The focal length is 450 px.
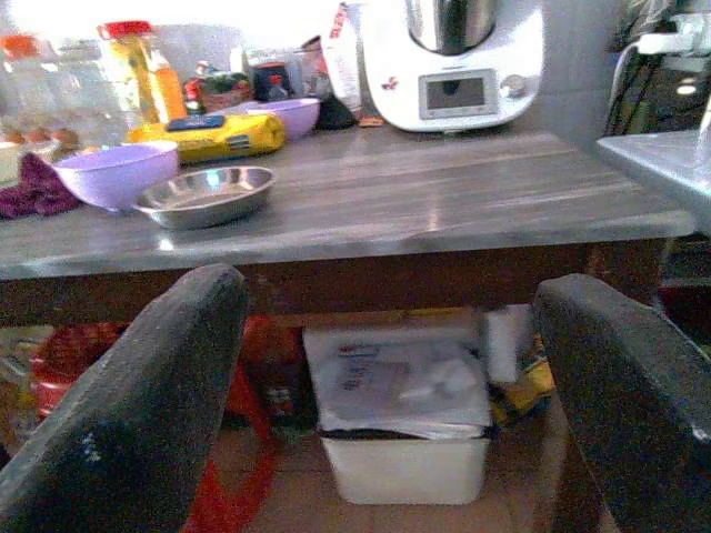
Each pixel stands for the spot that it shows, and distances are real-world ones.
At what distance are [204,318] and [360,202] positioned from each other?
0.412 metres

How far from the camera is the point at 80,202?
59.2 centimetres

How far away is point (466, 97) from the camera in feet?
2.326

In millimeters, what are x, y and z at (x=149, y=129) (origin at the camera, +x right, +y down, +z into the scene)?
(-335, -215, 732)

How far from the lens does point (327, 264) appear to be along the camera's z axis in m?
0.418

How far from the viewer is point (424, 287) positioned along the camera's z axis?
0.430 meters

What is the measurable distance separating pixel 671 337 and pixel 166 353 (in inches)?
3.07

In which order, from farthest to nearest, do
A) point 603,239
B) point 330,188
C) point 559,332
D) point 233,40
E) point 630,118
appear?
point 233,40 > point 630,118 > point 330,188 > point 603,239 > point 559,332

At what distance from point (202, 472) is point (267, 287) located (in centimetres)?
38.6

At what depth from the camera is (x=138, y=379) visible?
0.198ft

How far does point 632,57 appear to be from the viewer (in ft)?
2.603

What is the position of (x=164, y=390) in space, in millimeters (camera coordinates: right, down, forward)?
(-27, 18, 63)

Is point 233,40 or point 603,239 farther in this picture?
point 233,40

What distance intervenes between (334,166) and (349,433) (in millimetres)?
493

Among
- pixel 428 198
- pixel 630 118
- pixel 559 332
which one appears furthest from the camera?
pixel 630 118

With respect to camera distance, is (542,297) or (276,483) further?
(276,483)

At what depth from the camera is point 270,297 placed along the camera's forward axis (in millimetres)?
462

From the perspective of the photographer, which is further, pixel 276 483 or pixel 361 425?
pixel 276 483

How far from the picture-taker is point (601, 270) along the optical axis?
0.406m

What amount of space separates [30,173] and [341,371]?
2.051 ft

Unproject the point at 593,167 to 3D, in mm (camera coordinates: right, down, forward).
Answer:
(271, -108, 511)

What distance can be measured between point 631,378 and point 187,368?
0.223 ft

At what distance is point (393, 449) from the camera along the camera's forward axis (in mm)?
847
